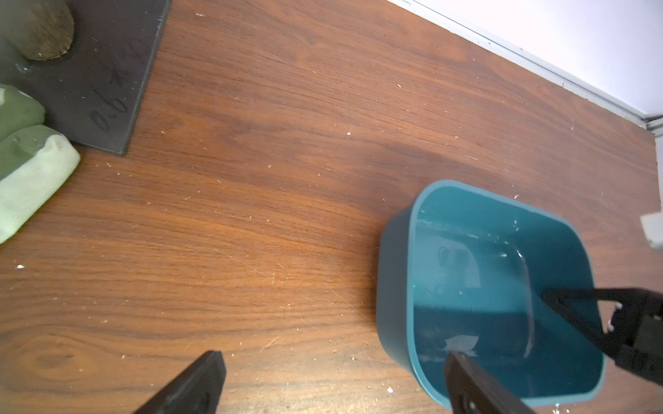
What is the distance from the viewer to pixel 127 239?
17.9cm

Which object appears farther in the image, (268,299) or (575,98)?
(575,98)

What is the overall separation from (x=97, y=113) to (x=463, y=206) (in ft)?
1.07

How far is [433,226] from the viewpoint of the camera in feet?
0.89

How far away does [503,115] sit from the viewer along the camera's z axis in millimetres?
351

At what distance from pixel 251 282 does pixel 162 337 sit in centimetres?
7.5

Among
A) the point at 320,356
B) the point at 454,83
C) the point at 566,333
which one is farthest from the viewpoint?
the point at 454,83

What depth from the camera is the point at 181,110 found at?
20.0 centimetres

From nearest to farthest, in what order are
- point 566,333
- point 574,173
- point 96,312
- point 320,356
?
point 96,312
point 320,356
point 566,333
point 574,173

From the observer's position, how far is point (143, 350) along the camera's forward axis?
17.5 centimetres

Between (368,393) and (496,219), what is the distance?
222mm

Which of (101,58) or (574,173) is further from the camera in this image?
(574,173)

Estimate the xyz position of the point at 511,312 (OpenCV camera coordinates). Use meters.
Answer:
(0.229, 0.104, 0.295)

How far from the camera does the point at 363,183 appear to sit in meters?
0.25

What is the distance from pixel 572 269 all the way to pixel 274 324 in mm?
330

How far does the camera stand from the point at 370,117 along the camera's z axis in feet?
0.87

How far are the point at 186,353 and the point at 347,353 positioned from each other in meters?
0.14

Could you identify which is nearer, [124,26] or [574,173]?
[124,26]

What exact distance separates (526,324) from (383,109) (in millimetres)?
311

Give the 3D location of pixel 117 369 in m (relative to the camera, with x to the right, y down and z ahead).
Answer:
(-0.157, 0.099, 0.169)

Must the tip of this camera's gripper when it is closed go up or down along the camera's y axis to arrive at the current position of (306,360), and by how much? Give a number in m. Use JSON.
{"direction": "down", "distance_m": 0.068}

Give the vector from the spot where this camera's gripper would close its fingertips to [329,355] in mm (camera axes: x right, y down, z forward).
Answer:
(-2, 67, 129)

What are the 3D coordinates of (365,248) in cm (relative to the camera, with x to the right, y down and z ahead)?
(3.6, 2.4, 24.7)

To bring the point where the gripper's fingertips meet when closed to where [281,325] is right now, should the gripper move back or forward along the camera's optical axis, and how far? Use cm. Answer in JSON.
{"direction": "forward", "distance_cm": 11.6}

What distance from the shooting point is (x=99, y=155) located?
0.583 ft

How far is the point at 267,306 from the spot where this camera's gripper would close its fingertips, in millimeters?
129

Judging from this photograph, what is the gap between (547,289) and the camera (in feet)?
0.90
